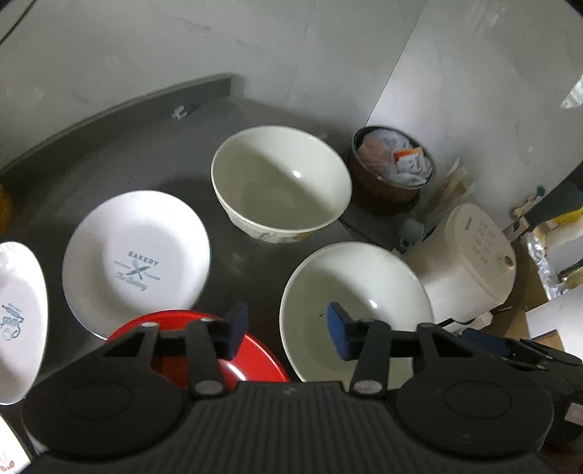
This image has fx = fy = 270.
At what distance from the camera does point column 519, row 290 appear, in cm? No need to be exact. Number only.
72

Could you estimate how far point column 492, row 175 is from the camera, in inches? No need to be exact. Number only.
23

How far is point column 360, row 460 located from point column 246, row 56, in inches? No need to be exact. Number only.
21

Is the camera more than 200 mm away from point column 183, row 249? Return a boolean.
True

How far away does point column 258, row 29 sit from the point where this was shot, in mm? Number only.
367

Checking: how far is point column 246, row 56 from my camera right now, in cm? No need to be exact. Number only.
41

